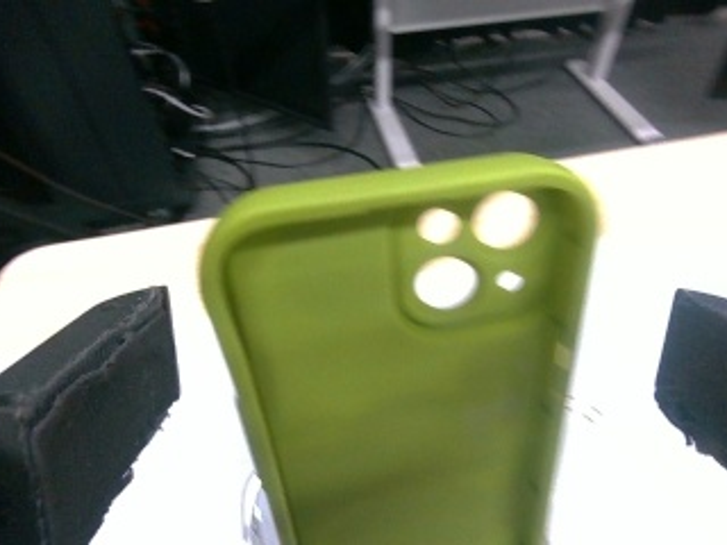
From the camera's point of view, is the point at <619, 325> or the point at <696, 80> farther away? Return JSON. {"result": "point at <696, 80>"}
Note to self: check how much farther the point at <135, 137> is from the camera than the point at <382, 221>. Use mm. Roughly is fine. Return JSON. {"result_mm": 1053}
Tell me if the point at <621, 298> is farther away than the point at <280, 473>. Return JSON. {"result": true}
